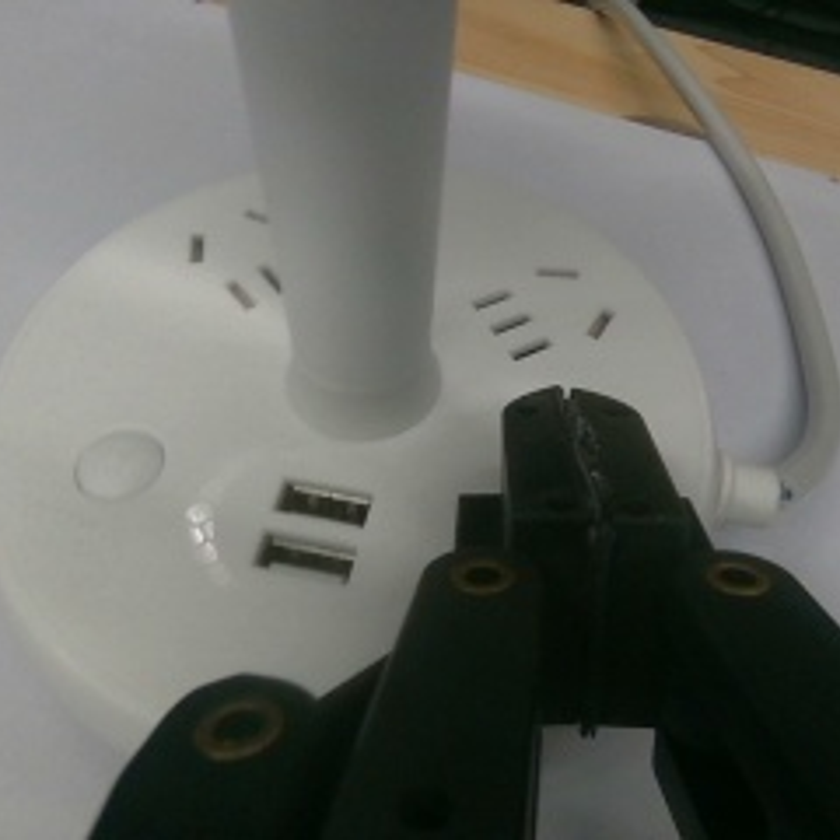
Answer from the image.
In this image, the depth of the round button at (x=120, y=467) is roughly eleven centimetres.
